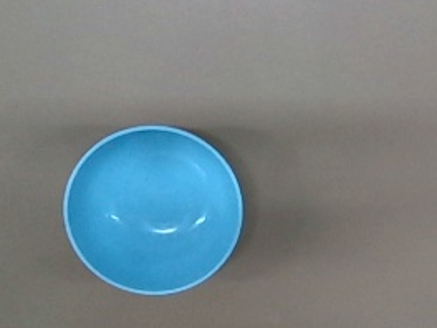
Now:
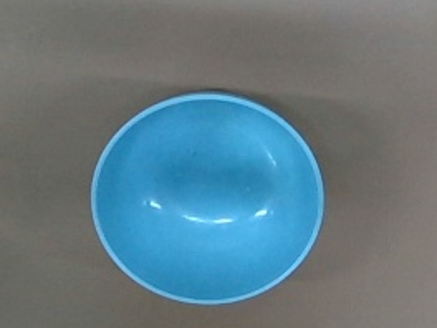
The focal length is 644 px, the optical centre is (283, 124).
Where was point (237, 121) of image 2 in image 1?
[171, 146]
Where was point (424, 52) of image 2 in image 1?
[316, 84]
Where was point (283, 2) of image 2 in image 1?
[203, 56]
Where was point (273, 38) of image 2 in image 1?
[198, 84]
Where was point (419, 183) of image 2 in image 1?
[328, 189]
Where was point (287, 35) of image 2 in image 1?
[208, 81]
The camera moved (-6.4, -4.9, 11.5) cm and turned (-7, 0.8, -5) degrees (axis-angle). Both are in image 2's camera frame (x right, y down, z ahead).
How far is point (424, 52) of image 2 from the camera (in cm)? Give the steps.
In image 1: (316, 84)
Lens distortion: small
Without the rotation = (316, 84) rotated by (7, -0.8, 5) degrees = (314, 7)
Parallax in x = 314 - 424 = -110 px
Pixels from centre = 314 - 283 = 31 px
Depth = (focal length * move right - pixels from centre * move ahead) / parallax = (644 * (-6.4) - 31 * 11.5) / (-110) = (-4121.6 - 356.5) / (-110) = -4478.1 / (-110) = 40.7 cm
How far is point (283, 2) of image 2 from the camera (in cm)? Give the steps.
In image 1: (203, 56)
Lens distortion: small
Without the rotation = (203, 56) rotated by (7, -0.8, 5) degrees = (202, -32)
Parallax in x = 202 - 283 = -81 px
Pixels from centre = 202 - 283 = -81 px
Depth = (focal length * move right - pixels from centre * move ahead) / parallax = (644 * (-6.4) - (-81) * 11.5) / (-81) = (-4121.6 - (-931.5)) / (-81) = -3190.1 / (-81) = 39.4 cm
